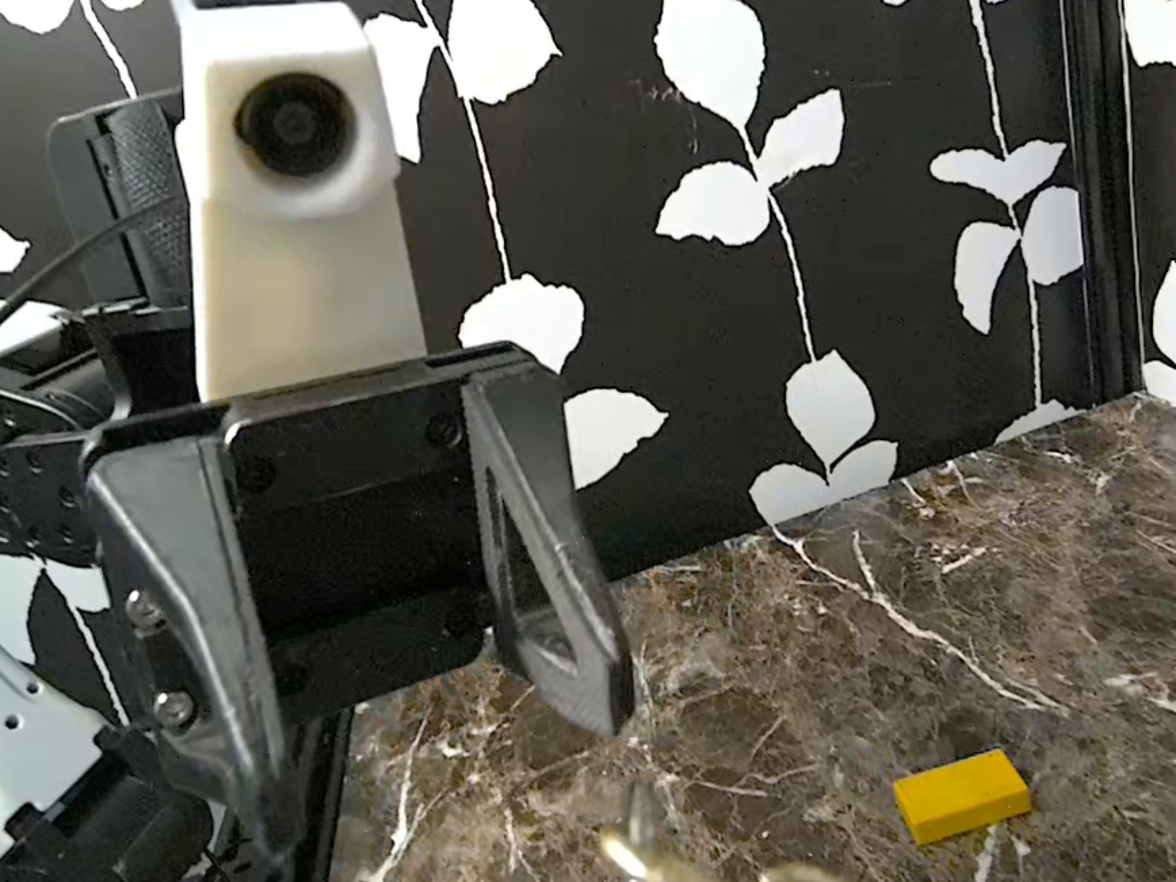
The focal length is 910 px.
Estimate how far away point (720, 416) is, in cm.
76.9
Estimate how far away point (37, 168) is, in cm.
61.6
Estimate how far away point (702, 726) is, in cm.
56.6
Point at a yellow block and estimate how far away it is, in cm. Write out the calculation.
Pixel: (963, 794)
Edges: (902, 815), (1021, 778)
Apparent span = √((1021 - 902)² + (815 - 778)²) = 125 px
Real span ≈ 6.2 cm
Distance from the camera = focal length × real span / apparent span = 910 × 6.2 / 125 = 45.1 cm
